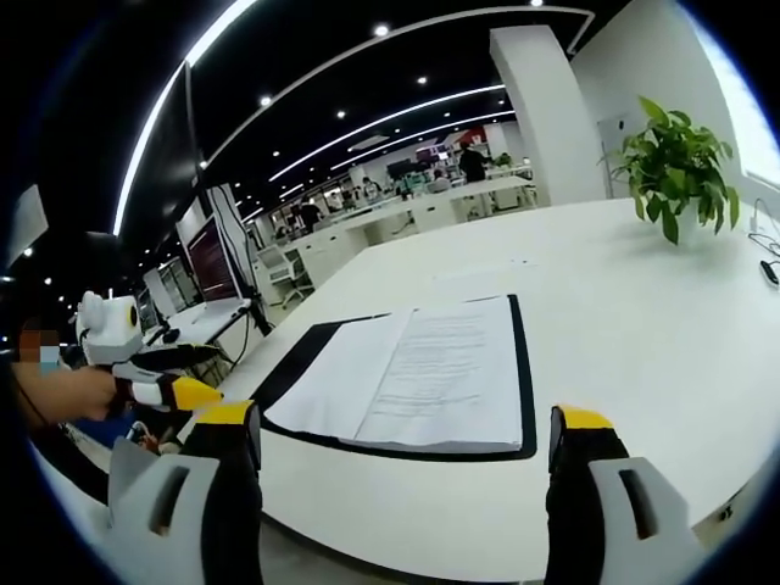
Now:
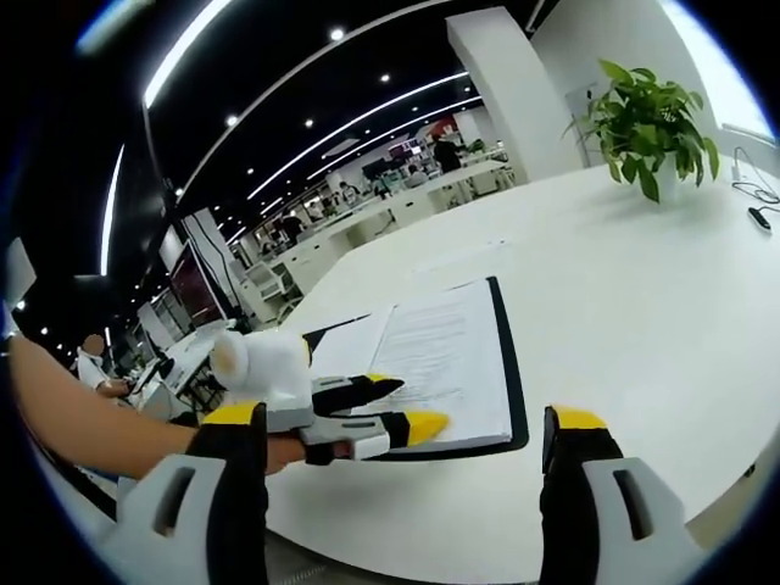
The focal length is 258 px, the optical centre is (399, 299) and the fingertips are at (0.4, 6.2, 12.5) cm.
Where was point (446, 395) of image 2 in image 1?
[462, 401]
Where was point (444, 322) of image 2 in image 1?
[463, 332]
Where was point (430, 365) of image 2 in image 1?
[448, 371]
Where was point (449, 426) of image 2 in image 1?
[463, 430]
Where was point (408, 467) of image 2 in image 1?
[420, 466]
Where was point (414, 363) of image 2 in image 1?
[433, 368]
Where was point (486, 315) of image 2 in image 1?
[505, 330]
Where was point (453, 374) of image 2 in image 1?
[470, 383]
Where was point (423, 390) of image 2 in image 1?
[439, 394]
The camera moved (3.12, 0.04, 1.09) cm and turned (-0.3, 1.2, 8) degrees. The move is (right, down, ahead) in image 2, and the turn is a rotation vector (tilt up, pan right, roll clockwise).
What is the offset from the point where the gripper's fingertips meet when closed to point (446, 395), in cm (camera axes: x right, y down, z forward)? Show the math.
In image 1: (462, 401)
Lens distortion: too large to triangulate
Depth by eye ≈ 26.1 cm
Right of the camera ≈ 5.0 cm
Down from the camera ≈ 10.3 cm
Offset = (right, down, depth) - fingertips = (5.0, 10.3, 26.1) - (0.4, 6.2, 12.5) = (4.6, 4.1, 13.6) cm
Is that point where the fingertips would close? no
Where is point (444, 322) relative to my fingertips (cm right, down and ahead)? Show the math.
In image 1: (463, 332)
Lens distortion: too large to triangulate
Depth by eye ≈ 38.5 cm
Right of the camera = (x - centre x) * depth / focal length = (444 - 399) * 38.5 / 258 = 6.7 cm
Down from the camera = (y - centre y) * depth / focal length = (322 - 299) * 38.5 / 258 = 3.4 cm
Offset = (right, down, depth) - fingertips = (6.7, 3.4, 38.5) - (0.4, 6.2, 12.5) = (6.3, -2.8, 26.0) cm
Is that point where the fingertips would close? no
